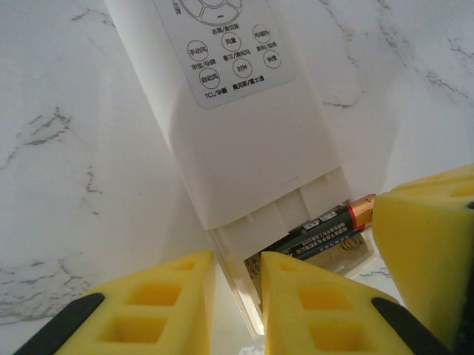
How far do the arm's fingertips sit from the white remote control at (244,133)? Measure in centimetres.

4.3 centimetres

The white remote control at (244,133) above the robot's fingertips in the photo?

yes

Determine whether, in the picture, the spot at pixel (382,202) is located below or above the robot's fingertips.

above

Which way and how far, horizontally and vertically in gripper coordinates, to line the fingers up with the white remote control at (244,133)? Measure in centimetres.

right 0.1 centimetres; up 4.1 centimetres

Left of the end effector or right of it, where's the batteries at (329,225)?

right

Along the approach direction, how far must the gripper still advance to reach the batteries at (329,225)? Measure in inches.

0.3 inches

